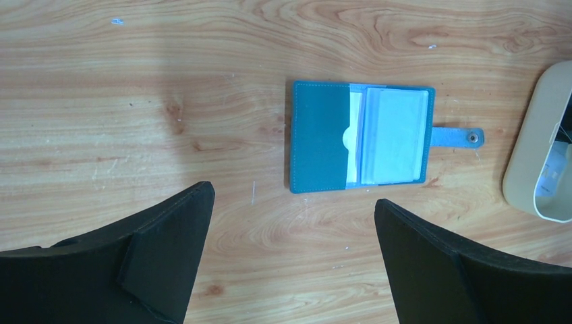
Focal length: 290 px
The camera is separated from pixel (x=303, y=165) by 275 millimetres.
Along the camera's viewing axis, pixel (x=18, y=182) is 221 millimetres out.
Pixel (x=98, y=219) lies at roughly 242 millimetres from the camera.
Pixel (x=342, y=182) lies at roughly 291 millimetres from the camera.
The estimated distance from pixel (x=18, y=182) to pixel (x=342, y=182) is 270 millimetres.
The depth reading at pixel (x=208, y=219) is 166 millimetres.
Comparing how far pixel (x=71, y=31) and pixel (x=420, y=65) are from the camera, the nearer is pixel (x=71, y=31).
